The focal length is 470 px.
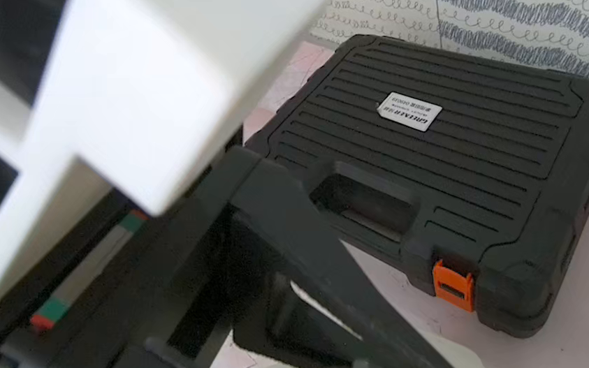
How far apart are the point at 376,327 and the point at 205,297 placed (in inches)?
2.13

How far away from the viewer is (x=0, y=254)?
0.09m

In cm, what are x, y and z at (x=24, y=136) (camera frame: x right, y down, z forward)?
(-3.8, -0.7, 7.2)

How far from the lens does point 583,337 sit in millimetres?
402

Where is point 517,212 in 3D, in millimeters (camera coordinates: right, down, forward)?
(201, 23, 406)

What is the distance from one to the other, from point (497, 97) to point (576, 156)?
4.37 inches

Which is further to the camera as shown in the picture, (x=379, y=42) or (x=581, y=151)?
(x=379, y=42)

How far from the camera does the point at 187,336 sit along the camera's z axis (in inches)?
5.78

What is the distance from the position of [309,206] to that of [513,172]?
36.6 cm

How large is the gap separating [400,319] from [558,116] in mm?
426

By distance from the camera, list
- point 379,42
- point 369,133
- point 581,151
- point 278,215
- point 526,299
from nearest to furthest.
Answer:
point 278,215
point 526,299
point 581,151
point 369,133
point 379,42

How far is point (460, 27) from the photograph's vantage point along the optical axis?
1.973 ft

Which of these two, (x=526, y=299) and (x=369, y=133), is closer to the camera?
(x=526, y=299)

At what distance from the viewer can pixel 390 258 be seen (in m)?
0.46

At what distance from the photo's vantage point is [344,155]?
520 mm

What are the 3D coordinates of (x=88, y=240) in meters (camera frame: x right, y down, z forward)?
(-0.046, 0.011, 0.115)

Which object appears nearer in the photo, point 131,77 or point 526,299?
point 131,77

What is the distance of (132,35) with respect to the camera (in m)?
0.06

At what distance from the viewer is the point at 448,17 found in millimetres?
607

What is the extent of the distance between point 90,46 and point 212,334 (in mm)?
112

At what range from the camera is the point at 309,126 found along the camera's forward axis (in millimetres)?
566

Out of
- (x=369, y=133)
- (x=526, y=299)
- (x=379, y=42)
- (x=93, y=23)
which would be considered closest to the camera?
(x=93, y=23)
